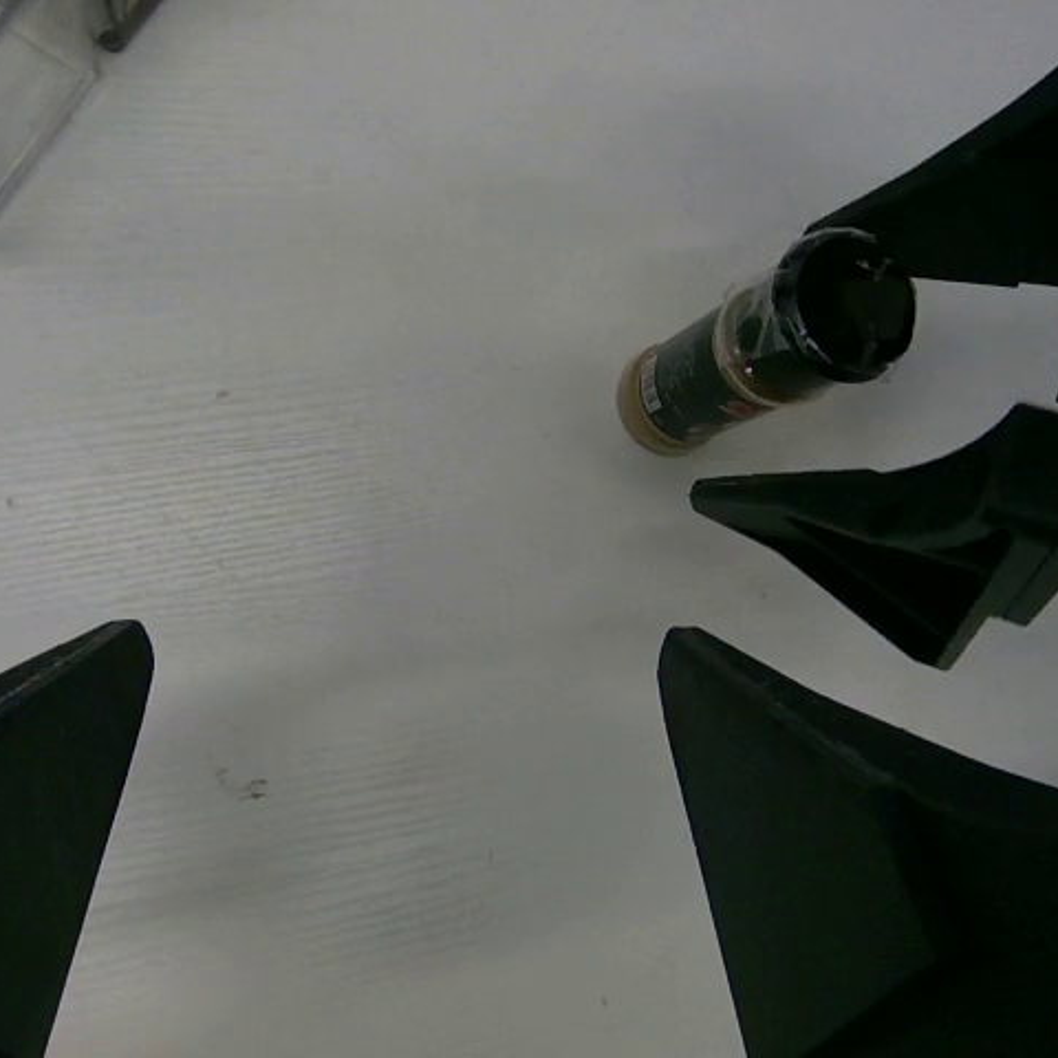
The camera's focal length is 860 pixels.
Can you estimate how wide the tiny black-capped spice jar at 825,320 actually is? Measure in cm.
3.5 cm

